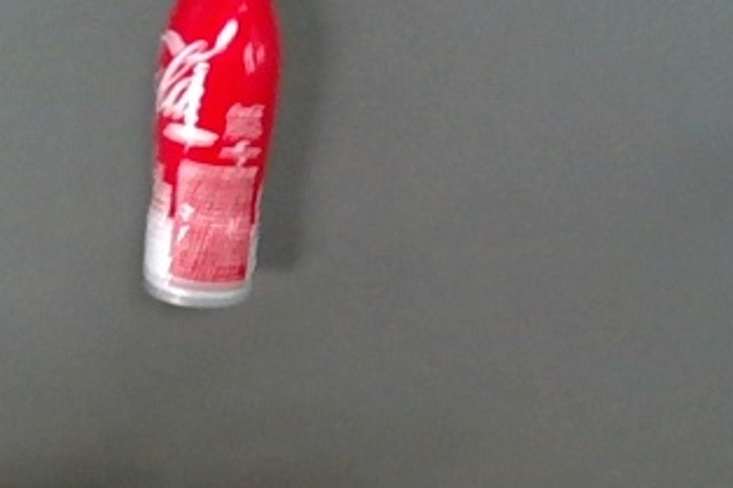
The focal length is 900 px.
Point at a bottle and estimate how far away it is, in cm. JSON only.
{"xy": [218, 57], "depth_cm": 34.7}
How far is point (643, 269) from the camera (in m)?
0.462
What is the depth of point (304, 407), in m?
0.479
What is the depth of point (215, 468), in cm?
49.0
